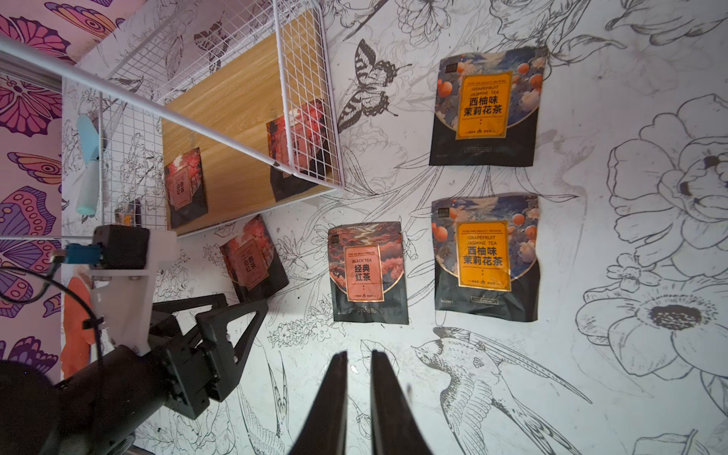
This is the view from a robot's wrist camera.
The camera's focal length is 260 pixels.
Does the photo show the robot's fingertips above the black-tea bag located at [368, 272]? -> No.
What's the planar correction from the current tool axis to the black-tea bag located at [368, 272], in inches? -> The gripper should go 0.4in right and 2.5in down.
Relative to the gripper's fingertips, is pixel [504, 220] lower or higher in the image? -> Pixel [504, 220] is higher in the image.
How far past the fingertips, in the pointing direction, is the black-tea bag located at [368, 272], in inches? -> Around 5.5in to go.
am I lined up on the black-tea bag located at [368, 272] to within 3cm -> No.
